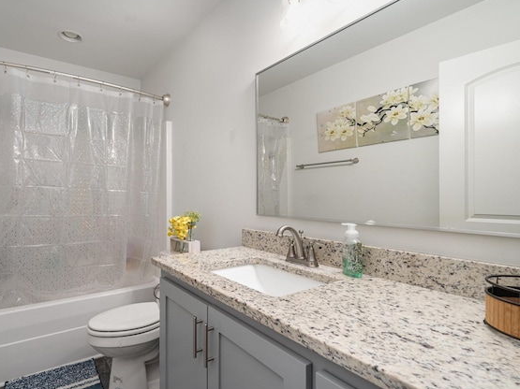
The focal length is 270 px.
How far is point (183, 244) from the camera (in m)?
1.732
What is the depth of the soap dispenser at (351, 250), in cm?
94.0
